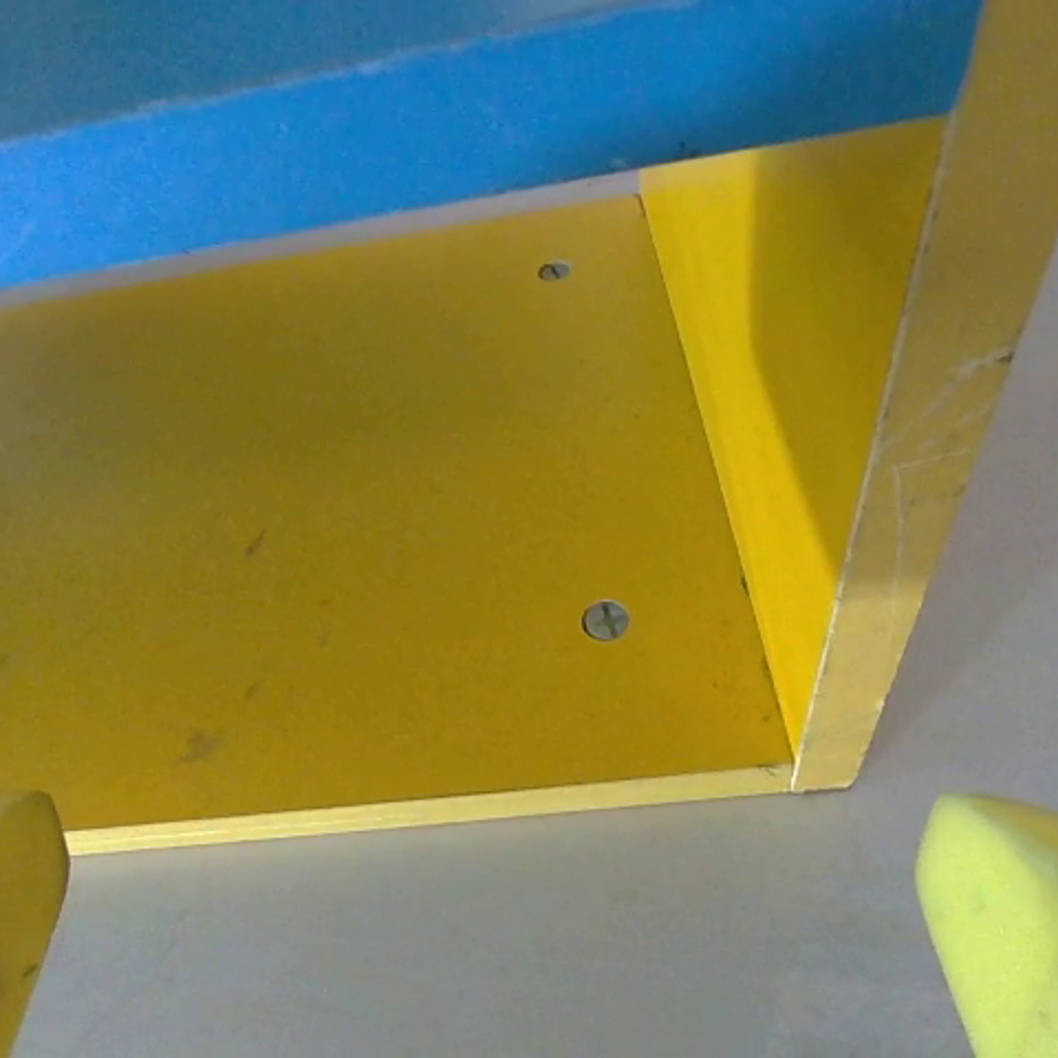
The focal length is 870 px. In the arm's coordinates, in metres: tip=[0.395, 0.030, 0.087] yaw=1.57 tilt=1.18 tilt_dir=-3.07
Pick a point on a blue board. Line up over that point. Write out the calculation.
Blue board: at (602, 93)
Where the gripper would land: (560, 996)
Gap right in the image ≈ 0.019 m
Gap up in the image ≈ 0.029 m
Image right, in the arm's axes = (cos(yaw), sin(yaw)) = (cos(1.57), sin(1.57)) = (0.001, 1.000)
Image up, in the arm's axes = (-sin(yaw), cos(yaw)) = (-1.000, 0.001)
Move = gap right * image right + gap up * image up = 0.019 * (0.001, 1.000) + 0.029 * (-1.000, 0.001) = (-0.029, 0.019) m
Goal = tip + move = (0.395, 0.030) + (-0.029, 0.019) = (0.366, 0.049) m
Distance to move = sqrt((-0.029)^2 + 0.019^2) = 0.035 m
Lined up before the move (within 0.02 m)? 0.035 >= 0.02, so no
